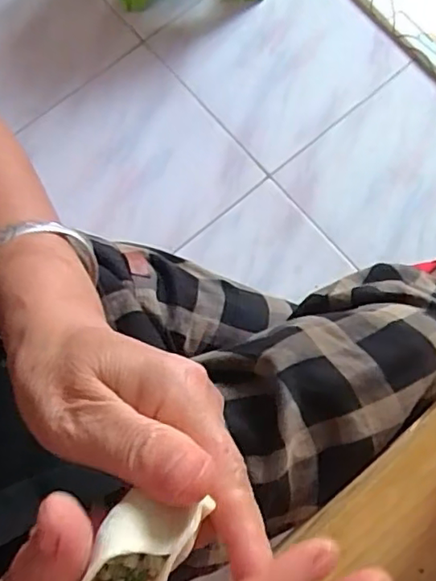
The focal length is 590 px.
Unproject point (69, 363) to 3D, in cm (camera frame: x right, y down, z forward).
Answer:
(-5.2, 2.7, 21.8)

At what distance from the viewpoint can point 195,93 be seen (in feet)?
4.065

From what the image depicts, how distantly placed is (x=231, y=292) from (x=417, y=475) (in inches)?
9.87

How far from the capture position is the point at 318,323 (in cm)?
47.4

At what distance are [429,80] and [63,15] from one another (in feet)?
2.552

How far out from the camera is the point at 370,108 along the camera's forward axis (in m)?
1.184

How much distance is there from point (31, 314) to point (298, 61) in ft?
3.614

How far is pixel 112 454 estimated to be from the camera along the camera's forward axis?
193mm

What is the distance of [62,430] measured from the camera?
0.675ft

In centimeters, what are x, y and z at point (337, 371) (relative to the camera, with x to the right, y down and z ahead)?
(9.4, 6.4, 45.1)

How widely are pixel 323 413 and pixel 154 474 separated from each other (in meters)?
0.282

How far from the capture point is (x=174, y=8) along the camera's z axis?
49.68 inches

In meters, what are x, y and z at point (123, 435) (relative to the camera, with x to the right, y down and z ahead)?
(-0.030, 0.048, 0.195)

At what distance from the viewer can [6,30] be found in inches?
55.39

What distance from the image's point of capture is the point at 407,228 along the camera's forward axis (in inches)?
42.96

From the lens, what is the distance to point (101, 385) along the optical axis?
0.688ft

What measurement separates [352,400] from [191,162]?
2.777 feet

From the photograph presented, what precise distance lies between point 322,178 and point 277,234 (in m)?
0.146
